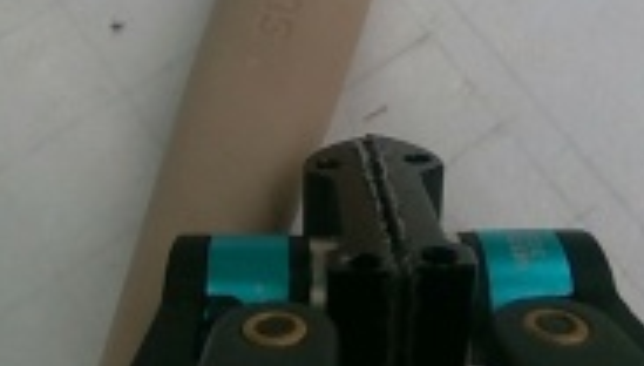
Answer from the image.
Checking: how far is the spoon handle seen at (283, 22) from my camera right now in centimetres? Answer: 11.7 cm.
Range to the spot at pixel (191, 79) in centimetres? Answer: Around 11.7 cm.
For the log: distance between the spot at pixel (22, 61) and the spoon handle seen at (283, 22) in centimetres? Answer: Roughly 4.2 cm in a straight line.
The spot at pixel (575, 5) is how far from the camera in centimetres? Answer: 13.6 cm, roughly.
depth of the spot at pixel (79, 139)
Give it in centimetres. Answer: Its depth is about 11.8 cm.
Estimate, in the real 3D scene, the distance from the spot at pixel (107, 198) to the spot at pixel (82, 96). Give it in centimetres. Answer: Just about 1.7 cm.
